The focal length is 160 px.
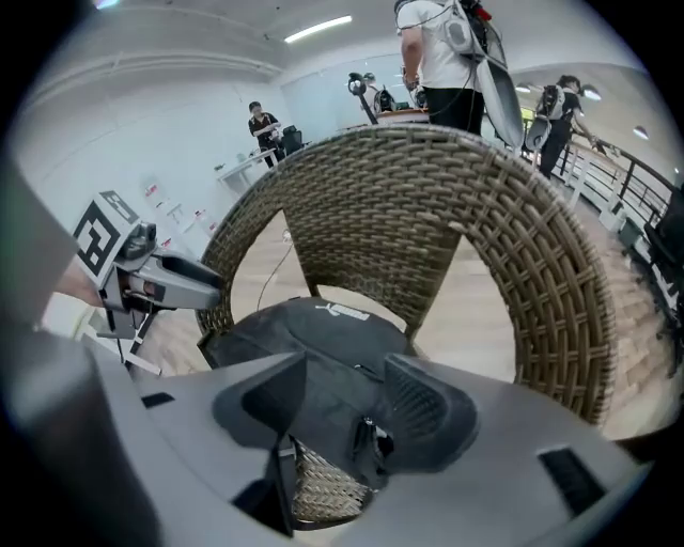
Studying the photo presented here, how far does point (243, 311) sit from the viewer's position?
983 millimetres

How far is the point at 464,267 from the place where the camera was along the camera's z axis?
2.566 ft

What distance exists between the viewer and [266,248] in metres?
1.422

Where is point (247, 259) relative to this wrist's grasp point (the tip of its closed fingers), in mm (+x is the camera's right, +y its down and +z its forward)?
(-938, -203, 1297)

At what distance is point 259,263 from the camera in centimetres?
129.1

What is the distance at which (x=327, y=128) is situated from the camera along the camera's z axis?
10.875ft

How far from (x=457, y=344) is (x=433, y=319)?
0.496 ft

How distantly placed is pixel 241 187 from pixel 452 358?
3633mm

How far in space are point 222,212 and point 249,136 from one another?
1.814 metres

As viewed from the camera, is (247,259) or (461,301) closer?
(461,301)

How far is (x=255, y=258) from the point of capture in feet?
4.478

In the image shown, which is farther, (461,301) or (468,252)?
(468,252)

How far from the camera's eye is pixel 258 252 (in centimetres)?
141.2

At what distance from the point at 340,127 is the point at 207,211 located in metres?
3.661

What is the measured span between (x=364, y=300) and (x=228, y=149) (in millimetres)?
3462

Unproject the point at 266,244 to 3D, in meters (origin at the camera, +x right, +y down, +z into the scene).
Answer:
(-0.775, -0.300, 1.470)

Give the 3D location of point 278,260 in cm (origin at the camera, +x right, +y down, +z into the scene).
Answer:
(-54.7, -11.8, 124.8)

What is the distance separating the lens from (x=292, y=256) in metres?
1.226

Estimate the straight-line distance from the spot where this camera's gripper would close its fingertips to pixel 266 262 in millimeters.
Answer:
1347

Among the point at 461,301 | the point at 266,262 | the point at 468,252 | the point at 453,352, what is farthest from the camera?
the point at 266,262

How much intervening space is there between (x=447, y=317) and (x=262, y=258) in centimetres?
142.6

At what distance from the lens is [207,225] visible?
5.798 ft

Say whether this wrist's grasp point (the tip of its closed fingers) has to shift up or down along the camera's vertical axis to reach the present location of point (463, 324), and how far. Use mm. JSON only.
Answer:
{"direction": "down", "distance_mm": 168}

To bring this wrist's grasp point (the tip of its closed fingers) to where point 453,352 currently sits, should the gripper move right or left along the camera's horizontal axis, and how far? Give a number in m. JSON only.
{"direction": "right", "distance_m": 0.449}

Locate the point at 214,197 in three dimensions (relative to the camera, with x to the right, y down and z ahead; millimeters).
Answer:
(-2121, -1255, 2022)

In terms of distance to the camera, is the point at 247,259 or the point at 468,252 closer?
the point at 468,252

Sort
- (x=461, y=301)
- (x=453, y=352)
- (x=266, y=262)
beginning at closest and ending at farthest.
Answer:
1. (x=453, y=352)
2. (x=461, y=301)
3. (x=266, y=262)
